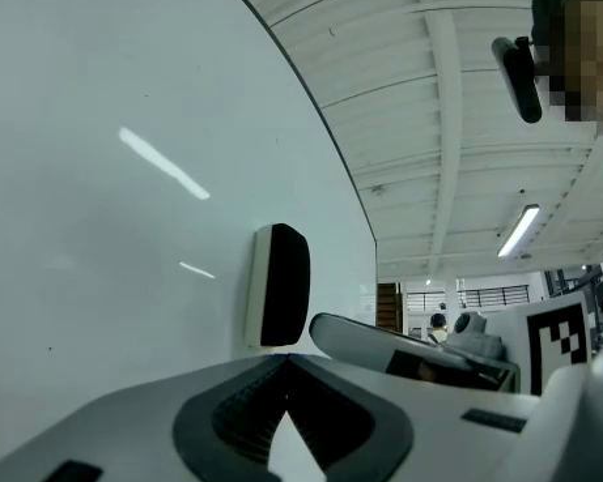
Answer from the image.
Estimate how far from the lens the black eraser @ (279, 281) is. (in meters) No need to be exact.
Depth: 0.16 meters.
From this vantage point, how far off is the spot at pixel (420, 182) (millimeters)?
Estimated at 2009 millimeters.
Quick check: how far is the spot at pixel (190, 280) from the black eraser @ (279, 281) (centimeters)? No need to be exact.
Roughly 7 centimeters.
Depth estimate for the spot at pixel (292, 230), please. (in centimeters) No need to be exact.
About 19 centimeters from the camera.
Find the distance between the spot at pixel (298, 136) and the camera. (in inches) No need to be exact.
Somewhere near 13 inches.
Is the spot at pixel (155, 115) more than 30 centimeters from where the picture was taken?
No.
